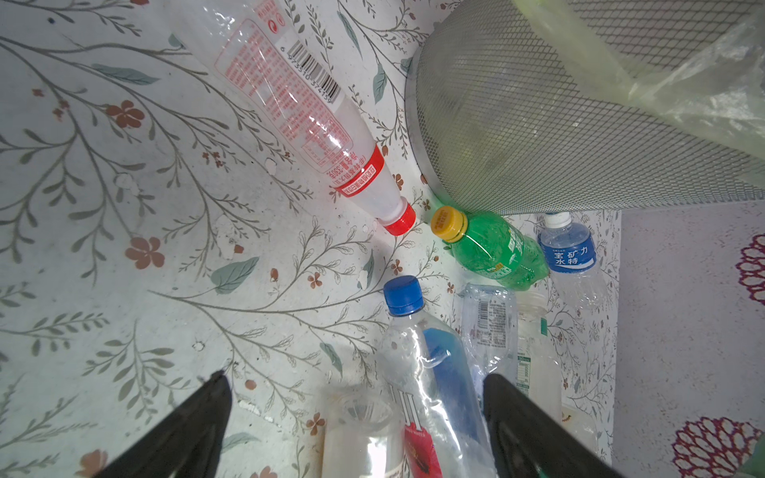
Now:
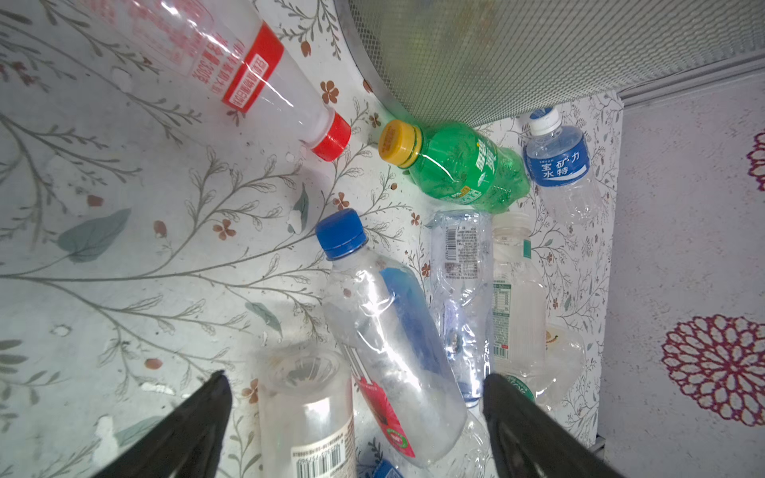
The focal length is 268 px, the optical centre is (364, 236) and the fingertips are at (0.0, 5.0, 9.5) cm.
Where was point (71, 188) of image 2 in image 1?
[227, 238]
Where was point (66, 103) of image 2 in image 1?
[236, 180]
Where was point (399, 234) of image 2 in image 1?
[437, 299]
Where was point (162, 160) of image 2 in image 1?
[284, 223]
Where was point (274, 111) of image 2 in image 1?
[370, 199]
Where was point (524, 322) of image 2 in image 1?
[542, 395]
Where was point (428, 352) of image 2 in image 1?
[468, 409]
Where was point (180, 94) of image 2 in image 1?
[302, 178]
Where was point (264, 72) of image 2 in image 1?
[372, 175]
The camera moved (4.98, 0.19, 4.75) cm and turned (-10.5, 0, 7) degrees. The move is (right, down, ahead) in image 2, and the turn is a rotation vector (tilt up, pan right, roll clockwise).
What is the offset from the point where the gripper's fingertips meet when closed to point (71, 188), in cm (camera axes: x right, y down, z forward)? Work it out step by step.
In image 1: (227, 238)
Lens distortion: small
With the camera's turn undone = (227, 238) rotated by (10.5, 0, -7) degrees = (224, 206)
Parallax in x = 224 - 71 = 153 px
Pixels from centre = 224 - 364 = -140 px
Depth = (focal length * move right - pixels from centre * move ahead) / parallax = (268 * 4.98 - (-140) * 4.75) / 153 = (1334.64 - (-665)) / 153 = 1999.64 / 153 = 13.1 cm
Right of the camera = (x - centre x) * depth / focal length = (71 - 364) * 13.1 / 268 = -14.3 cm
Down from the camera = (y - centre y) * depth / focal length = (188 - 236) * 13.1 / 268 = -2.3 cm
From the fingertips = (right, down, depth) - fingertips = (-14.3, -2.3, 13.1) - (0.0, 5.0, 9.5) = (-14.3, -7.3, 3.6) cm
Between the fingers? no
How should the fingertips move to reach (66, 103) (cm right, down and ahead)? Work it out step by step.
In image 1: (236, 180)
Lens distortion: small
With the camera's turn undone = (236, 180) rotated by (10.5, 0, -7) degrees = (220, 144)
Parallax in x = 220 - 66 = 154 px
Pixels from centre = 220 - 364 = -144 px
Depth = (focal length * move right - pixels from centre * move ahead) / parallax = (268 * 4.98 - (-144) * 4.75) / 154 = (1334.64 - (-684)) / 154 = 2018.64 / 154 = 13.1 cm
Right of the camera ≈ -14.6 cm
Down from the camera ≈ -6.2 cm
From the fingertips = (right, down, depth) - fingertips = (-14.6, -6.2, 13.1) - (0.0, 5.0, 9.5) = (-14.6, -11.2, 3.6) cm
Between the fingers? no
